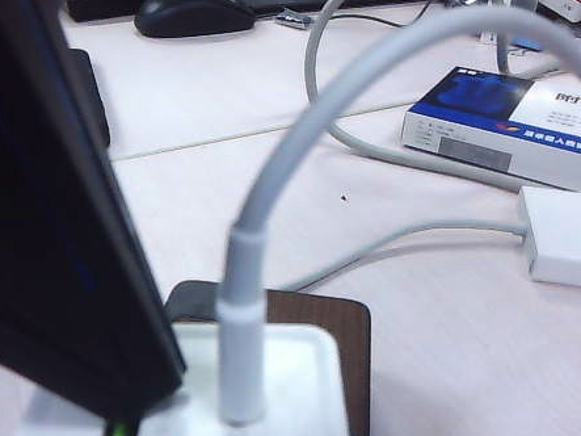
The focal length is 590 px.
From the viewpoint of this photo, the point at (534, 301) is 0.265 metres away.
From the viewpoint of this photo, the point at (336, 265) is 0.276 metres away.
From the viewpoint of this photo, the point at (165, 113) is 0.408 metres away.
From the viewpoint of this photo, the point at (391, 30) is 0.571 metres away.
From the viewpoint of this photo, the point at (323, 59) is 0.503 metres away.
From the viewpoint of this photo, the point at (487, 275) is 0.278 metres away.
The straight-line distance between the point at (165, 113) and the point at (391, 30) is 0.266 metres.
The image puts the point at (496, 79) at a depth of 0.412 metres.
